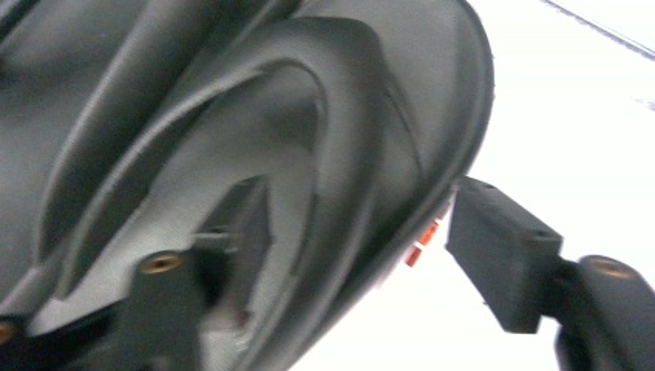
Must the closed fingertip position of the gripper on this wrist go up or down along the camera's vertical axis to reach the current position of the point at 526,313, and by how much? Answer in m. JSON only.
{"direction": "down", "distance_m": 0.022}

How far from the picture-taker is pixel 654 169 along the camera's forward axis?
0.320m

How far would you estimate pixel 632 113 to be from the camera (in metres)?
0.328

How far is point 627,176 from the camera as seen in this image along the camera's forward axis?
1.051 feet

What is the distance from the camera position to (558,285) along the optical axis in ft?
0.232

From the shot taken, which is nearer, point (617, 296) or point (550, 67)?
point (617, 296)

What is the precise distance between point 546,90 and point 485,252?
329 millimetres

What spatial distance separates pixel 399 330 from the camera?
0.317 meters

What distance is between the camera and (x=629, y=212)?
1.037ft

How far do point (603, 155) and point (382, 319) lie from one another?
10.51 inches

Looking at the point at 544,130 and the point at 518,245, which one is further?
the point at 544,130

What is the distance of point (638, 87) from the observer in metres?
0.331

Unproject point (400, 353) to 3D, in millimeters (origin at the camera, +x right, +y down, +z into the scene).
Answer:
(69, 158, 314)

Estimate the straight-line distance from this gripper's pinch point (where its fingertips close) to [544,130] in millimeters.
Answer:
307

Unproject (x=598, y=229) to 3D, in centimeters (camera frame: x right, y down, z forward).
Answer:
(25.8, 4.2, 31.6)

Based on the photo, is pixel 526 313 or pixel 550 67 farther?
pixel 550 67

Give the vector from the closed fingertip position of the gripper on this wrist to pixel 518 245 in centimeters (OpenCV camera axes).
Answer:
(3.3, 0.7, -3.9)

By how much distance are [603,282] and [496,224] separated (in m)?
0.023

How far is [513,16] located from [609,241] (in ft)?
0.798

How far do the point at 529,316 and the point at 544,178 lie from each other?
30.2cm

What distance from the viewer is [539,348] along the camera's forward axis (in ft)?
1.005

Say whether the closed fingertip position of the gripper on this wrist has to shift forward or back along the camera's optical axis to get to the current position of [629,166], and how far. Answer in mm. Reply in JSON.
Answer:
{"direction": "forward", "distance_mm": 209}

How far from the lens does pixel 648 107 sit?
0.328 m

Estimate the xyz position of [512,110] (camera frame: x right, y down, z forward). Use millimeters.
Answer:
(186, -75, 335)

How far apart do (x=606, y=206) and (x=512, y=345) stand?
0.526 ft
